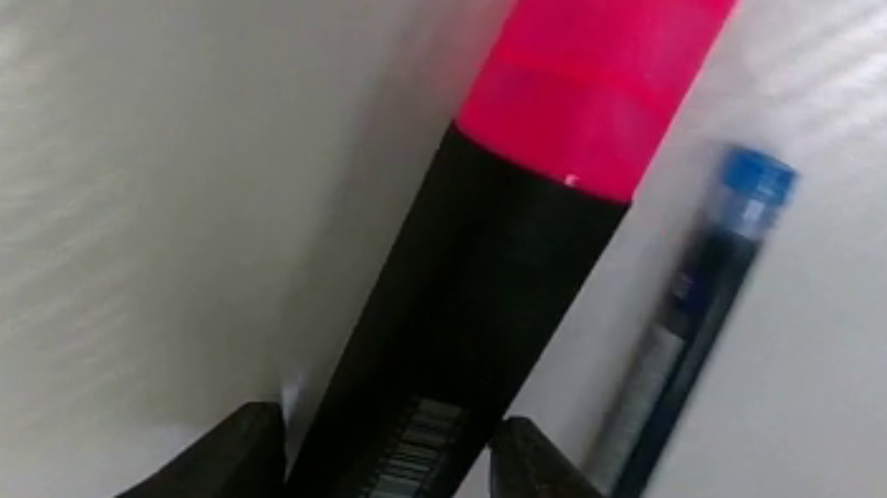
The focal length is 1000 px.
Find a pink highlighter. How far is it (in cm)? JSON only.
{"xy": [625, 6], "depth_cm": 11.5}
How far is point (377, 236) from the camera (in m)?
0.140
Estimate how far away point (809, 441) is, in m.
0.170
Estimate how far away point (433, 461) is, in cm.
14.2
